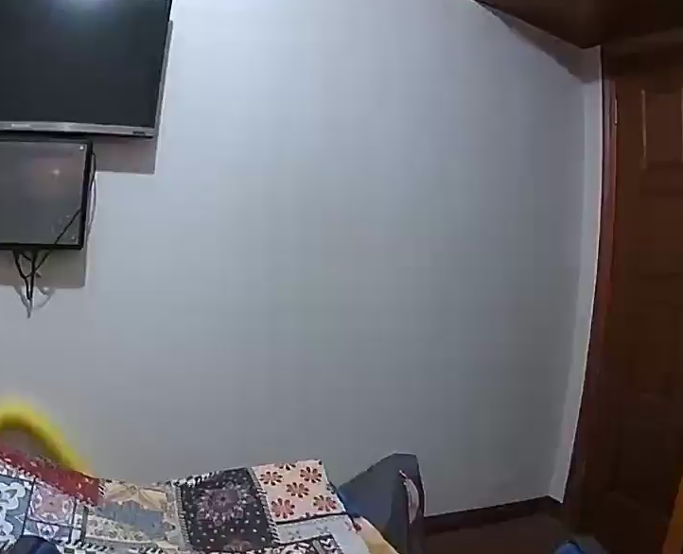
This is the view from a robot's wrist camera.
**Question:** How far into the scene is point (451, 384), counting from the camera? Measure in meters. Roughly is fine. Tell me briefly.
**Answer:** Maybe 2.0 m.

**Question:** How far into the scene is point (359, 54), counting from the camera? Measure in meters. Roughly is fine. Tell me briefly.
**Answer:** Maybe 1.8 m.

**Question:** How far into the scene is point (60, 295), counting from the camera? Measure in meters. Roughly is fine. Tell me briefly.
**Answer:** Maybe 1.4 m.

**Question:** How far into the scene is point (483, 320), counting from the camera? Measure in meters. Roughly is fine. Tell me briefly.
**Answer:** Maybe 2.1 m.

**Question:** How far into the scene is point (9, 65), counting from the camera? Measure in meters. Roughly is fine. Tell me briefly.
**Answer:** Maybe 1.3 m.

**Question:** How far into the scene is point (203, 337), counting from the camera? Measure in meters. Roughly is fine. Tell me briefly.
**Answer:** Maybe 1.6 m.

**Question:** What's the distance to point (153, 54) from the camera position? Measure in meters. Roughly is fine. Tell me briefly.
**Answer:** Estimated at 1.5 m.

